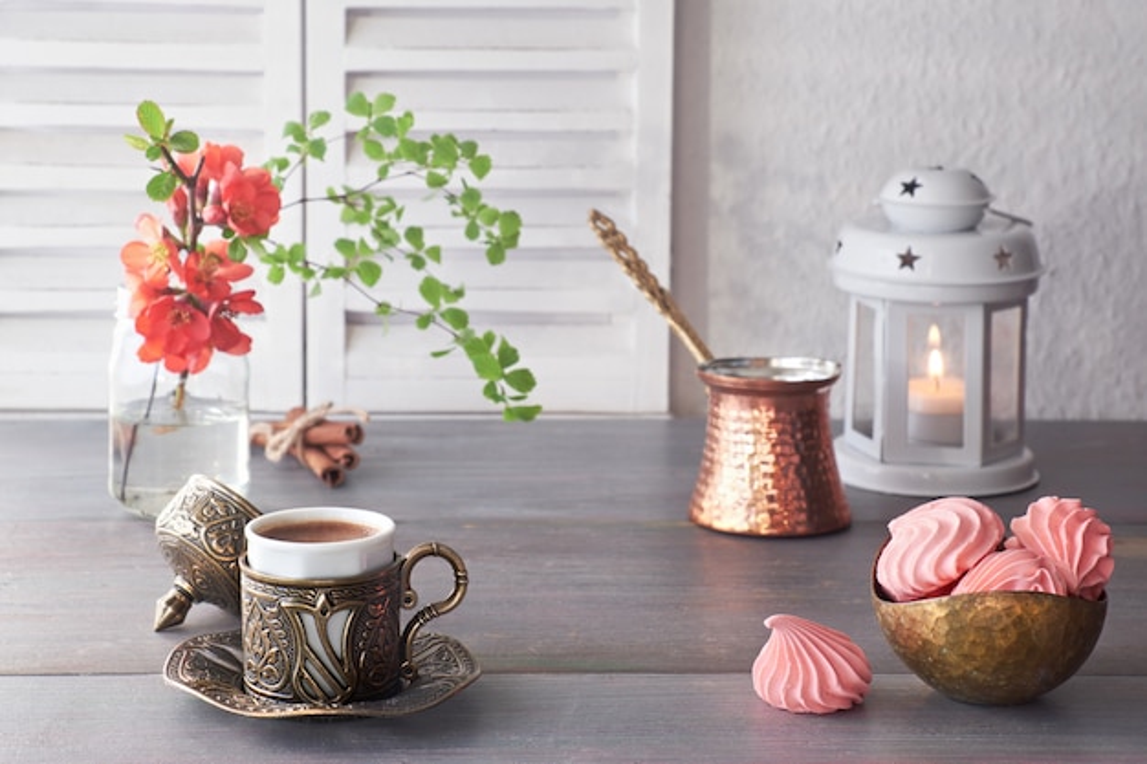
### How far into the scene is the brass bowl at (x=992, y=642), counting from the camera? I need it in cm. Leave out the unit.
104.0

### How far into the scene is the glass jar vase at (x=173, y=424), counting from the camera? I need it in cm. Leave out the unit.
134.2

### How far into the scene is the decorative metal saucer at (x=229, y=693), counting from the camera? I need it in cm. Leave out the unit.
105.1

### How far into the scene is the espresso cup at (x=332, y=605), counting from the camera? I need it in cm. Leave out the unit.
103.8

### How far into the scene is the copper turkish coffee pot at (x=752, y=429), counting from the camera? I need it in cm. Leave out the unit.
130.6

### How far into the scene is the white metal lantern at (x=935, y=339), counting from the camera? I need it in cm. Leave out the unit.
140.9

